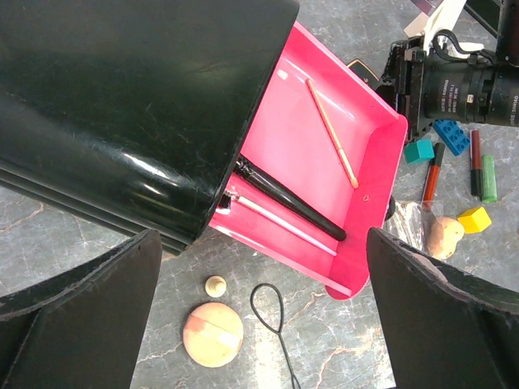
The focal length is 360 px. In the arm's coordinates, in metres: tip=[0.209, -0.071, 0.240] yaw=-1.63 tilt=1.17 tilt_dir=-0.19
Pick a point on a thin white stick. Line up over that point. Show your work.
Thin white stick: pixel (250, 203)
Where the gripper would land: (195, 267)
Gap right in the image ≈ 0.023 m
Gap up in the image ≈ 0.038 m
Image right, in the arm's axes = (cos(yaw), sin(yaw)) = (cos(-1.63), sin(-1.63)) = (-0.059, -0.998)
Image up, in the arm's axes = (-sin(yaw), cos(yaw)) = (0.998, -0.059)
Move = gap right × image right + gap up × image up = 0.023 × (-0.059, -0.998) + 0.038 × (0.998, -0.059) = (0.037, -0.025) m
Goal = tip + move = (0.209, -0.071) + (0.037, -0.025) = (0.246, -0.096) m
Distance to move = √(0.037² + (-0.025)²) = 0.045 m
Lined up before moving (within 0.02 m)? 0.045 ≥ 0.02, so no
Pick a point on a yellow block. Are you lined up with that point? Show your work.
Yellow block: pixel (475, 220)
Where the gripper would land: (195, 267)
Gap right in the image ≈ 0.357 m
Gap up in the image ≈ 0.062 m
Image right, in the arm's axes = (cos(yaw), sin(yaw)) = (cos(-1.63), sin(-1.63)) = (-0.059, -0.998)
Image up, in the arm's axes = (-sin(yaw), cos(yaw)) = (0.998, -0.059)
Move = gap right × image right + gap up × image up = 0.357 × (-0.059, -0.998) + 0.062 × (0.998, -0.059) = (0.041, -0.360) m
Goal = tip + move = (0.209, -0.071) + (0.041, -0.360) = (0.250, -0.431) m
Distance to move = √(0.041² + (-0.360)²) = 0.362 m
Lined up (within 0.02 m)? 0.362 ≥ 0.02, so no
